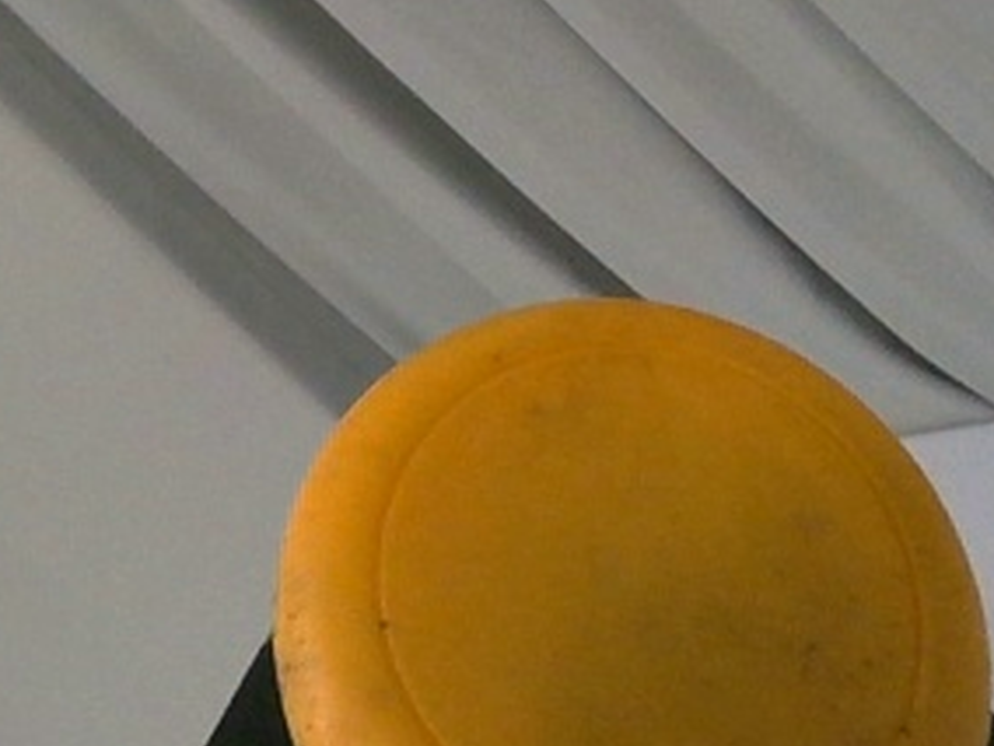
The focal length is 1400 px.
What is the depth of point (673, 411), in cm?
7.3
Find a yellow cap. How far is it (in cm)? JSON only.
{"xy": [631, 628], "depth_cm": 6.7}
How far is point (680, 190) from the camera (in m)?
0.649
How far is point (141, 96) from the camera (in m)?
0.880
